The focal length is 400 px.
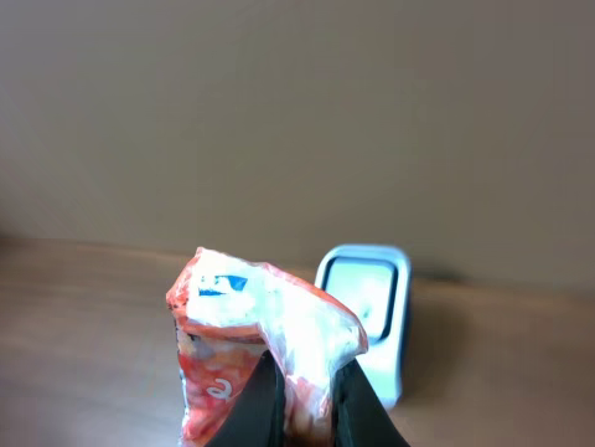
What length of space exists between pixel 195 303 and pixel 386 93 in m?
0.28

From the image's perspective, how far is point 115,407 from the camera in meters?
0.45

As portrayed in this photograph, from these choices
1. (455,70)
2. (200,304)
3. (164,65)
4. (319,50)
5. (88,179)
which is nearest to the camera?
(200,304)

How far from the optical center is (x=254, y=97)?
37.9 cm

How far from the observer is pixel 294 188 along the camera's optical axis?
0.44m

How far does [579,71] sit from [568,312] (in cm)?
23.2

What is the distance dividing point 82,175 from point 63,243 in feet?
0.79

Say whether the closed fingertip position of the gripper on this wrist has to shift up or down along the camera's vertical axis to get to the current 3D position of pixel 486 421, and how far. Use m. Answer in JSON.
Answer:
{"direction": "down", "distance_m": 0.131}

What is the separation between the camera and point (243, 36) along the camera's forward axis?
34.1 centimetres

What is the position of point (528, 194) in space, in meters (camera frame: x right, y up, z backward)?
(0.200, 0.025, -0.339)

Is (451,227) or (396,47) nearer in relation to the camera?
(396,47)

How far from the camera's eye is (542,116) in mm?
293

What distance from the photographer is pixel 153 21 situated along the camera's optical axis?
36.3 cm

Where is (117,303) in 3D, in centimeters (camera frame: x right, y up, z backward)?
(-25.7, -11.4, -58.0)

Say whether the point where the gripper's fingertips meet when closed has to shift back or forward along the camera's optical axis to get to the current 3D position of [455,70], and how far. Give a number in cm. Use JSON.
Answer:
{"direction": "forward", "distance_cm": 20.0}

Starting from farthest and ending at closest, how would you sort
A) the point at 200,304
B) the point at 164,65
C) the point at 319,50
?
1. the point at 164,65
2. the point at 319,50
3. the point at 200,304

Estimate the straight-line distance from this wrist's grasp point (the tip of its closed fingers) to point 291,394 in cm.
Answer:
1.9

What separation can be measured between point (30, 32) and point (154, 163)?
179 mm

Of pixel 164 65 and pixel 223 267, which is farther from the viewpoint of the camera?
pixel 164 65

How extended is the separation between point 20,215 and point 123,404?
476 mm

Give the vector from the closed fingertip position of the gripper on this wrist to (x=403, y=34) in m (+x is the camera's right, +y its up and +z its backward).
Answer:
(0.075, 0.174, -0.197)

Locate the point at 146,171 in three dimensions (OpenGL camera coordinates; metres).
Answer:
(-0.190, 0.065, -0.513)

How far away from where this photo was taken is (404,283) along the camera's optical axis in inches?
14.34

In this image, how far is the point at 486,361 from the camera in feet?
1.20

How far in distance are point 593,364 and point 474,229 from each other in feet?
0.50

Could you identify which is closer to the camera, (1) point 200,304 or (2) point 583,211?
(1) point 200,304

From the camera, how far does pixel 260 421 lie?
6.2cm
